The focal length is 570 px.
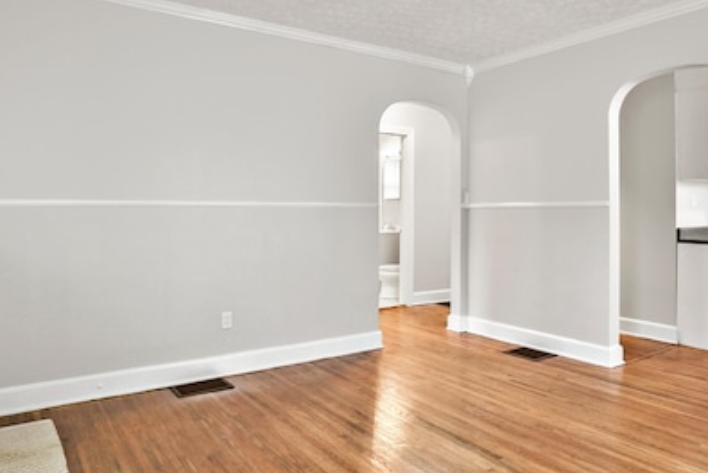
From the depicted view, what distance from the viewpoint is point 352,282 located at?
4700 millimetres

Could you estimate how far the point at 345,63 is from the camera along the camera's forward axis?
4.60m

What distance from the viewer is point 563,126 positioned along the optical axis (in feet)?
14.6

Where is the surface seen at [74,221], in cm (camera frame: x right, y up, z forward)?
(-169, 10, 361)

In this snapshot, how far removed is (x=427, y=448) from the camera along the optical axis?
9.22 ft

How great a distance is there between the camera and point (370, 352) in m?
4.74

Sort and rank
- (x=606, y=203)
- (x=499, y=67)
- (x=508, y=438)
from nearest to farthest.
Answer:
(x=508, y=438), (x=606, y=203), (x=499, y=67)

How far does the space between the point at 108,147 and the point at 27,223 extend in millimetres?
637

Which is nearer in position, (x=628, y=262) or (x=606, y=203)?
(x=606, y=203)

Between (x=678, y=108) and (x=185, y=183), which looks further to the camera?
(x=678, y=108)

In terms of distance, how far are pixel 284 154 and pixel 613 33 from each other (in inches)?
103

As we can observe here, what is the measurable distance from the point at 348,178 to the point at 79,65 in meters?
2.02

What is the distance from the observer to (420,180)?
7046 mm

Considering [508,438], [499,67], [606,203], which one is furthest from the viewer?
[499,67]

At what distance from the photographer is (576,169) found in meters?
4.38

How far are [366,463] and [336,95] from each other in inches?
114

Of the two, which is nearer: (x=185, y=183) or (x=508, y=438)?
(x=508, y=438)

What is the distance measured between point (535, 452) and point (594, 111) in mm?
2679

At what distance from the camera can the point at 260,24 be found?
13.7 ft

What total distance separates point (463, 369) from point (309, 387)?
3.79 feet

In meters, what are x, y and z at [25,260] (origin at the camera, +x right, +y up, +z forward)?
(-1.90, -0.14, 3.49)

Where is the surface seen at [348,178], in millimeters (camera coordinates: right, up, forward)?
(-30, 479, 4644)

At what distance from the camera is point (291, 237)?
4407 mm
